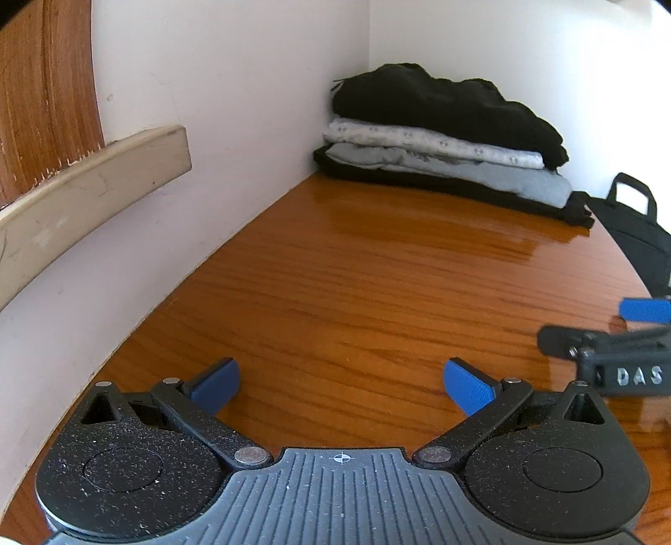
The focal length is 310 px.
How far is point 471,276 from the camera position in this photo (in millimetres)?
247

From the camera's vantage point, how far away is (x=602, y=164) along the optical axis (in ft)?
1.900

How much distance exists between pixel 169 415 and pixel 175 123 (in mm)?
218

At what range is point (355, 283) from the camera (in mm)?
240

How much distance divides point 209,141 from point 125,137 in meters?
0.092

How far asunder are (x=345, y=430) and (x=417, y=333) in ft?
0.269

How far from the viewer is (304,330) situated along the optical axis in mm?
200

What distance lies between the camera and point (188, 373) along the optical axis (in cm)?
16.6

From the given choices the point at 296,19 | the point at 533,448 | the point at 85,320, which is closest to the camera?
the point at 533,448

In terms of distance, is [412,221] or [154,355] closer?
[154,355]

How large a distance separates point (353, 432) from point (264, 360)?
0.226 feet

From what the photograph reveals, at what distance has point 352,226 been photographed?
317mm

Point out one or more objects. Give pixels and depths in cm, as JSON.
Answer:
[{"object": "wooden table", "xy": [356, 273], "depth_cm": 25.1}]

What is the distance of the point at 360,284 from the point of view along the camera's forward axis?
9.45 inches

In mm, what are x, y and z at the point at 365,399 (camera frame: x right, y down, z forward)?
(11, 63, 158)

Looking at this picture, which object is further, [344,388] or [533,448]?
[344,388]

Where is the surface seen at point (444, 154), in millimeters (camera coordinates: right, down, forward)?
(145, -182, 416)

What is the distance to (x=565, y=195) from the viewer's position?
335 millimetres
